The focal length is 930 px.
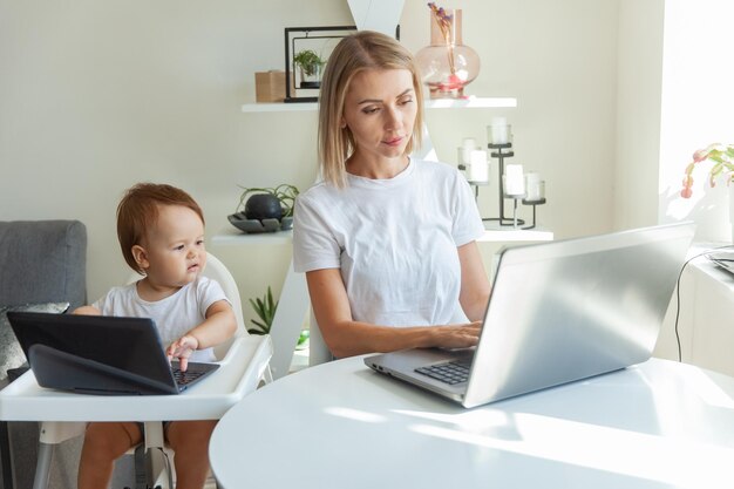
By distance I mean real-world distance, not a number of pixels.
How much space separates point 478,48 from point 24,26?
5.09ft

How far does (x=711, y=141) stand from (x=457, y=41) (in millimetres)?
798

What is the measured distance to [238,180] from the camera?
319 cm

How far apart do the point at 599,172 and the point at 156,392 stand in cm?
204

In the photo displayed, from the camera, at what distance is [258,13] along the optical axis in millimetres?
3082

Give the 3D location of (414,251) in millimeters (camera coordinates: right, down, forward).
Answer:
(97, 14, 1884)

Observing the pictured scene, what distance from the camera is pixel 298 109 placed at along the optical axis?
2.80 meters

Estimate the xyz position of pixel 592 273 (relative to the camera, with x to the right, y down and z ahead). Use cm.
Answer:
(30, 4, 124)

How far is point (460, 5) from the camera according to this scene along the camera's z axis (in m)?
3.01

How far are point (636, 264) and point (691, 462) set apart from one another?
0.30 metres

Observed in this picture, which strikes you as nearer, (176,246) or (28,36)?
(176,246)

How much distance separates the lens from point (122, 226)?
192 centimetres

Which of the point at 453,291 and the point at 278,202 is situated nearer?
the point at 453,291

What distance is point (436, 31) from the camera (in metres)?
2.80

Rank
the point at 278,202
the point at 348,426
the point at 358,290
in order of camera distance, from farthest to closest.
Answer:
1. the point at 278,202
2. the point at 358,290
3. the point at 348,426

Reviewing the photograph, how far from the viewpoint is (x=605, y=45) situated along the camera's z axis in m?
3.01

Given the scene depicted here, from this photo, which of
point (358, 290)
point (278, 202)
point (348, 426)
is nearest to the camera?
point (348, 426)

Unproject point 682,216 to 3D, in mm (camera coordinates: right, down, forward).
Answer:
(872, -78, 2553)

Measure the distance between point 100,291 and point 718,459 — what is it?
2569mm

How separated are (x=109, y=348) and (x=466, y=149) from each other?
1693 millimetres

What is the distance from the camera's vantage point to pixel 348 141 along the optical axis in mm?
1955

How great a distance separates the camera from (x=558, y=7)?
118 inches

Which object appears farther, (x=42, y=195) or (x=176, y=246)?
(x=42, y=195)
